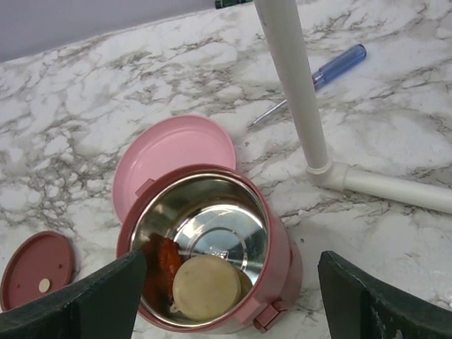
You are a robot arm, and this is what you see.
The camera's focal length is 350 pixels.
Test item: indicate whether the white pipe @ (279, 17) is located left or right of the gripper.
right
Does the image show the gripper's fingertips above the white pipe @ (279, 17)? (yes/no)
no
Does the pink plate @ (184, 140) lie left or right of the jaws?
left
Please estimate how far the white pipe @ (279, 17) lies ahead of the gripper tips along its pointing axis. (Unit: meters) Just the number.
0.151
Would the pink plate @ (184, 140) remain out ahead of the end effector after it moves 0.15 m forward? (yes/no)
yes
